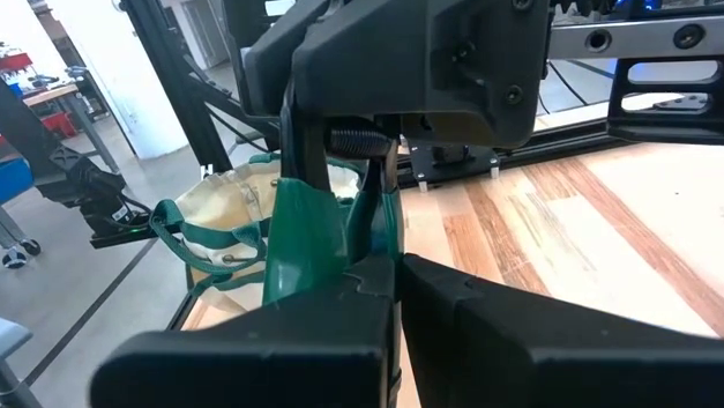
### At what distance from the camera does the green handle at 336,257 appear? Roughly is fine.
0.09 m

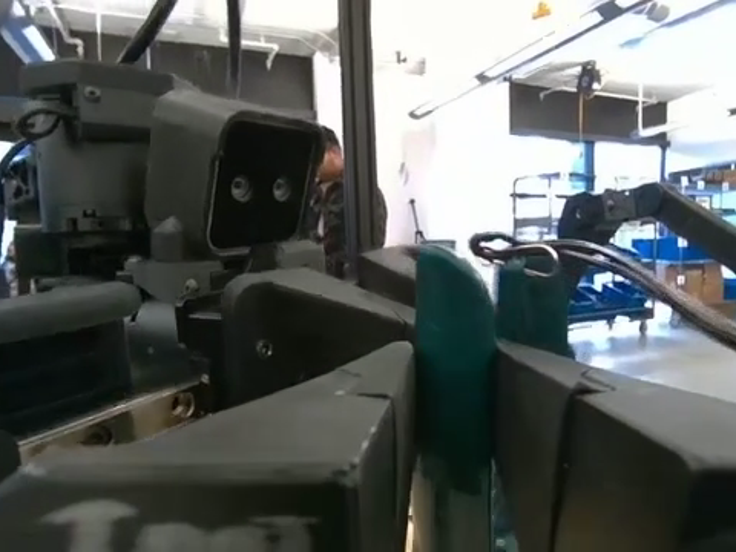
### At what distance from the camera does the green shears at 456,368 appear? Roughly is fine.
0.09 m

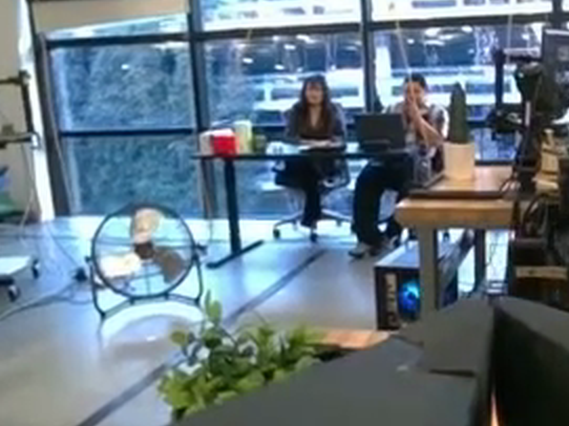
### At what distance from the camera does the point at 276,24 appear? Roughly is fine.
4.89 m

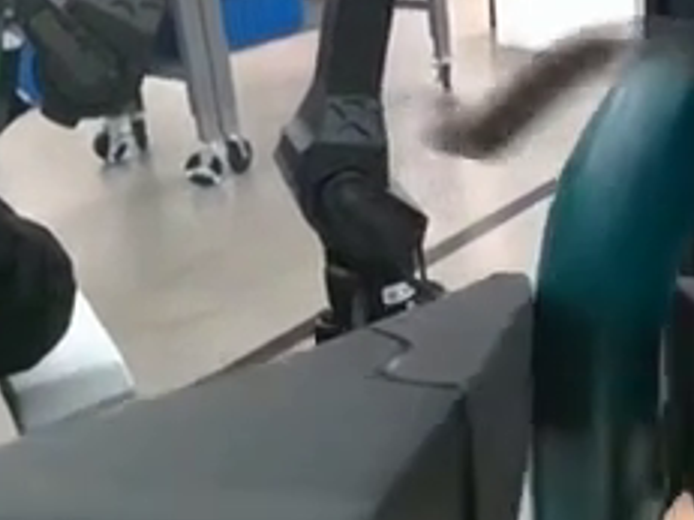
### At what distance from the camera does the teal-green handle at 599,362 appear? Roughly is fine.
0.09 m

